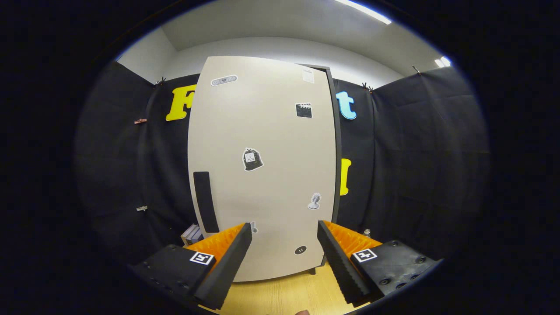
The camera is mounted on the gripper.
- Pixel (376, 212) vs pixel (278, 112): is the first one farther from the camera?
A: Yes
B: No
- A
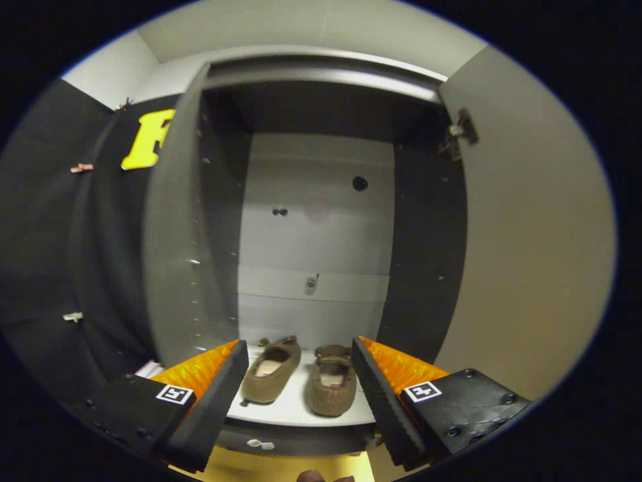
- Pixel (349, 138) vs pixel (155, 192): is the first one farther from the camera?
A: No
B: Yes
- B
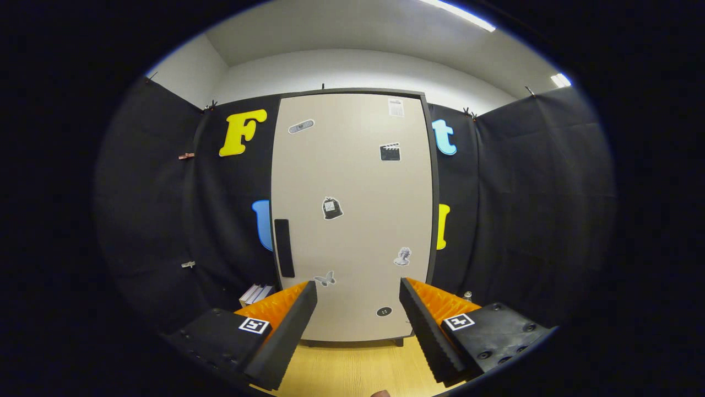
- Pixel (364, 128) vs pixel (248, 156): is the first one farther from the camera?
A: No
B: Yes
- A
